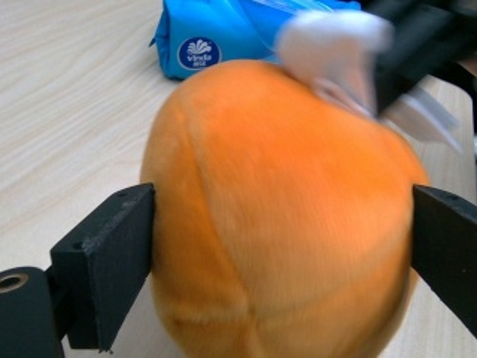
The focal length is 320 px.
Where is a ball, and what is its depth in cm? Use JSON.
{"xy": [279, 217], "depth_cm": 8.4}
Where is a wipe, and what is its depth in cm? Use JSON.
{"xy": [331, 44], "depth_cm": 9.0}
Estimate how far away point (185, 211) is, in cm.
8.0
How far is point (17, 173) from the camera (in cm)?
20.1
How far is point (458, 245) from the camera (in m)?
0.074
